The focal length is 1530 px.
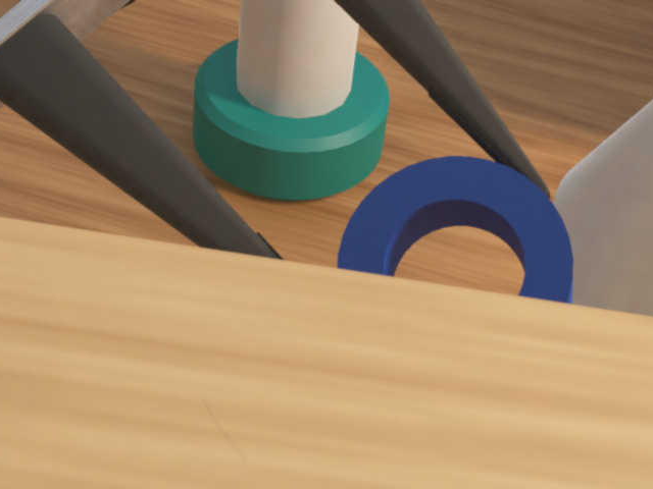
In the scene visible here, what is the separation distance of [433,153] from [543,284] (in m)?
0.368

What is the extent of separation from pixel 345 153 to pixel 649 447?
1.459 ft

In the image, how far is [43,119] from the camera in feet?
1.224

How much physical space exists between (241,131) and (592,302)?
24.9 centimetres

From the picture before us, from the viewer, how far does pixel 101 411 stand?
21.5cm

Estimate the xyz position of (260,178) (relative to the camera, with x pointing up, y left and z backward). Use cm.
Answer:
(2.8, 2.8, -66.0)

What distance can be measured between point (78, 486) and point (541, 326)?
0.247ft

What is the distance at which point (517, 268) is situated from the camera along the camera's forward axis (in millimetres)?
653

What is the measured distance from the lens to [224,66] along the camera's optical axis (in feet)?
2.231

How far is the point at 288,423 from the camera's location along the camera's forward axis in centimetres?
21.7

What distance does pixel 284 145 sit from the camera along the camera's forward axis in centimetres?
64.7

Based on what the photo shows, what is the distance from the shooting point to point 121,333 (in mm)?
226

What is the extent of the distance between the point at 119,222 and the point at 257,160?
0.211 feet

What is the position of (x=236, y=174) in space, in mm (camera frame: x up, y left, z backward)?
(30, 39, -664)

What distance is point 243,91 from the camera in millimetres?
664

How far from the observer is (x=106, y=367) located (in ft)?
0.726

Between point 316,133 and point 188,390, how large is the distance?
0.438 meters

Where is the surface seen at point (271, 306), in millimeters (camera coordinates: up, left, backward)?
(-9, 8, -233)
